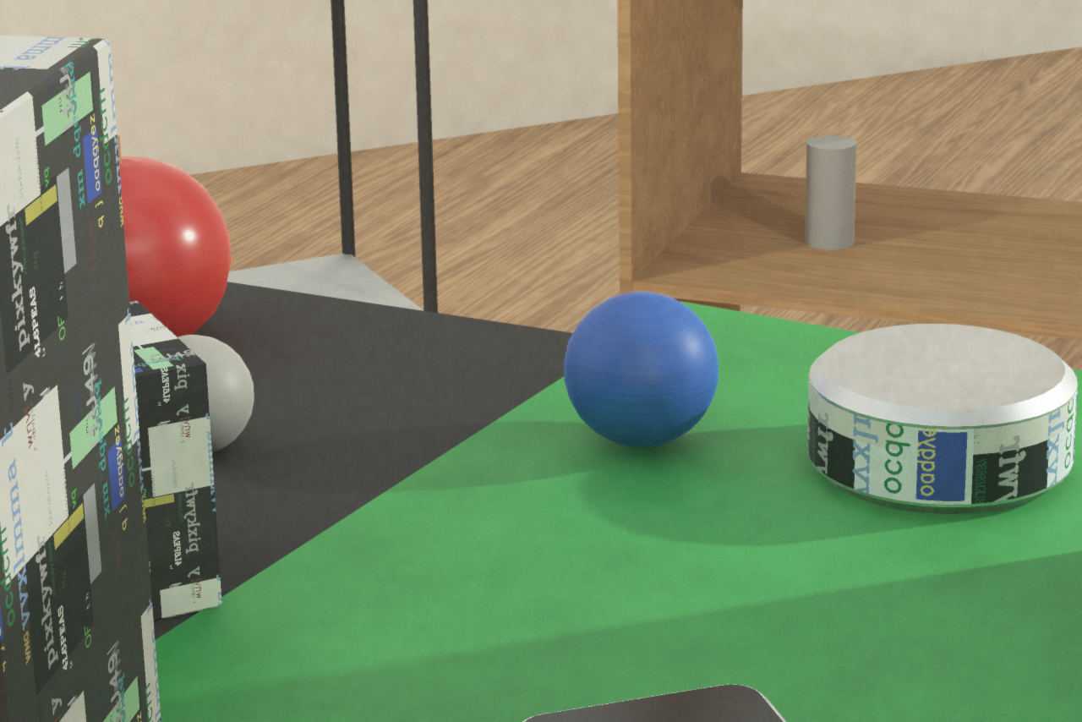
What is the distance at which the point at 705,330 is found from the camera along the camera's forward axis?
88.6 centimetres

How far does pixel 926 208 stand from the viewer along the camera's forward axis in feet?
6.963

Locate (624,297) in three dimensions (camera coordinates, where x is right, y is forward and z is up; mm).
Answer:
(27, 886, 21)

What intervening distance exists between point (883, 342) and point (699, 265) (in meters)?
1.117

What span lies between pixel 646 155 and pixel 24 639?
4.976ft

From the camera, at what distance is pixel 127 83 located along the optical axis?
3265 mm

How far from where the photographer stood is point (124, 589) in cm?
52.6

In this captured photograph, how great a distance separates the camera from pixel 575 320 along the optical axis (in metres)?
2.820

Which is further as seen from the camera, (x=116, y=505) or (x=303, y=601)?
(x=303, y=601)

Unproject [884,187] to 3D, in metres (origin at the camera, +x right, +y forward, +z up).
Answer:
(0.276, 2.176, 0.139)

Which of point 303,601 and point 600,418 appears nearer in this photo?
point 303,601

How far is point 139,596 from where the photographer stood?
53.4 cm

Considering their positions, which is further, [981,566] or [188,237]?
[188,237]

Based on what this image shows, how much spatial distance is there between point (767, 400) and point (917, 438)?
0.111 metres

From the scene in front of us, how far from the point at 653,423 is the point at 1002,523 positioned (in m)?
0.117

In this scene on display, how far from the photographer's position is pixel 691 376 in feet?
2.865

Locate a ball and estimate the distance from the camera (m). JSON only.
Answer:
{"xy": [641, 369], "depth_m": 0.868}

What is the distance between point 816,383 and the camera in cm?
86.1
